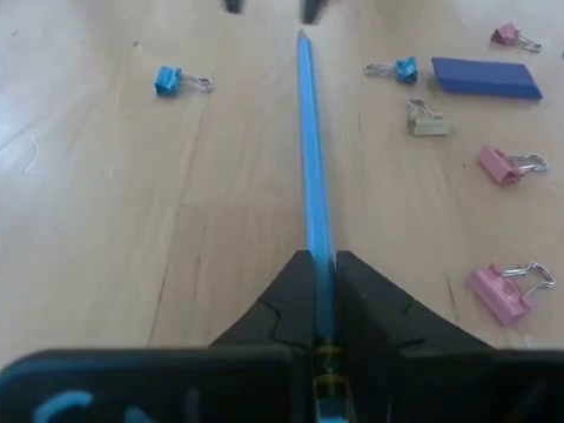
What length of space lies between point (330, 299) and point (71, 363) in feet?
0.230

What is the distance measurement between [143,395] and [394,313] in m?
0.047

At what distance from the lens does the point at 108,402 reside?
0.121 ft

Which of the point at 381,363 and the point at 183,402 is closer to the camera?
the point at 183,402

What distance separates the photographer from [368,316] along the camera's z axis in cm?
7.3

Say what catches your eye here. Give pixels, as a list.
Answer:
- flat dark blue eraser (485, 76)
- blue pencil (310, 141)
- pale clip (425, 118)

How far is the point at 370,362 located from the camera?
0.072m

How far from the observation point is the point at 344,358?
0.295ft

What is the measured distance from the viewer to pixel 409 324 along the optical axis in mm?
65

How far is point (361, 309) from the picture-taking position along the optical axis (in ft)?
0.252

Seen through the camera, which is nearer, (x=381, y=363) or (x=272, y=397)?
(x=272, y=397)

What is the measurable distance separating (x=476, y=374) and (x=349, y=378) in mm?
53

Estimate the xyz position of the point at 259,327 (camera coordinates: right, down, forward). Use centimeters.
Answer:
(-0.4, 1.9, 6.4)

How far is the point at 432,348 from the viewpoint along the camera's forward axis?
0.057m

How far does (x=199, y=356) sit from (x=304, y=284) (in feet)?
0.160

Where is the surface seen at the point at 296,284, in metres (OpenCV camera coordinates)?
(0.003, 0.016, 0.082)

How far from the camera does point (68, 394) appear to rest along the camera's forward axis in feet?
0.120
